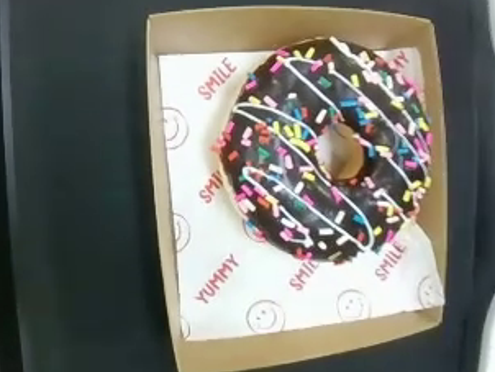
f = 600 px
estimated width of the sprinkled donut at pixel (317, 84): 9 cm
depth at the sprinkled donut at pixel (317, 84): 23 cm
